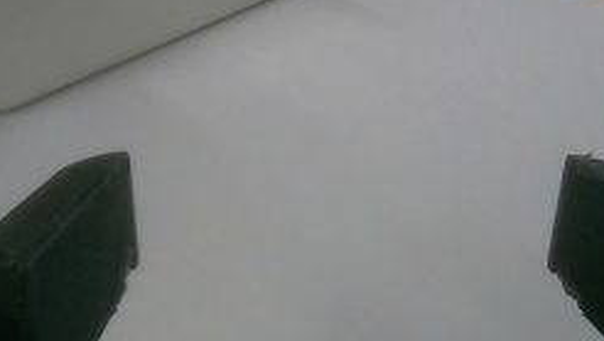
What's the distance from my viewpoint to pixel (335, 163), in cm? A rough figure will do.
28 cm
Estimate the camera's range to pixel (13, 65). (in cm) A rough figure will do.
32 cm
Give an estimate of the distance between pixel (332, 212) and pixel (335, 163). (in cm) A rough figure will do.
3 cm
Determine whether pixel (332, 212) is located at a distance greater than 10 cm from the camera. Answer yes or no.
yes
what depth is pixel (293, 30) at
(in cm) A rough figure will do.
38 cm
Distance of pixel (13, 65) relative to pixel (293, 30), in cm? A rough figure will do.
19 cm
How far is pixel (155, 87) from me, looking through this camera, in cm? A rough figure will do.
34 cm
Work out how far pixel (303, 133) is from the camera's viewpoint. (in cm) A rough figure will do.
30 cm
